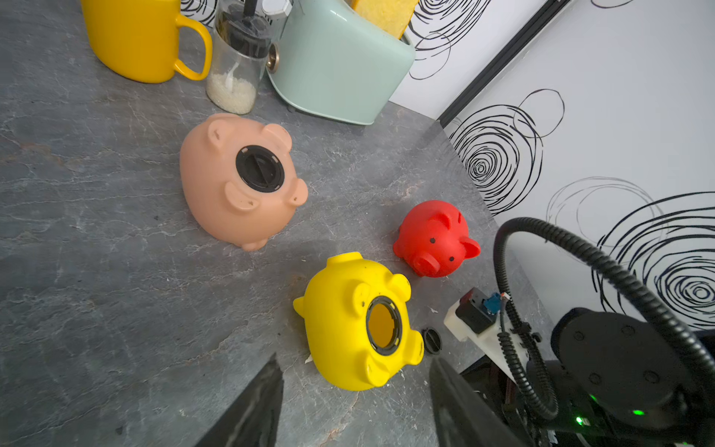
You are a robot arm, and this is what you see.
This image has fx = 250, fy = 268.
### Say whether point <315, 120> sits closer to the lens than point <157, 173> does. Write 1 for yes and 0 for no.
0

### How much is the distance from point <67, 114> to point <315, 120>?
0.313 m

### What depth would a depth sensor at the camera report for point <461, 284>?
0.477 m

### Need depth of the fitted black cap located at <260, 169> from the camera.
0.227 m

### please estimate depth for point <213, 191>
0.204 m

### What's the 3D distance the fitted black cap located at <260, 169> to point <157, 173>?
0.131 m

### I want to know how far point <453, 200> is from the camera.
0.626 m

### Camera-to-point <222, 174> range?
0.204 m

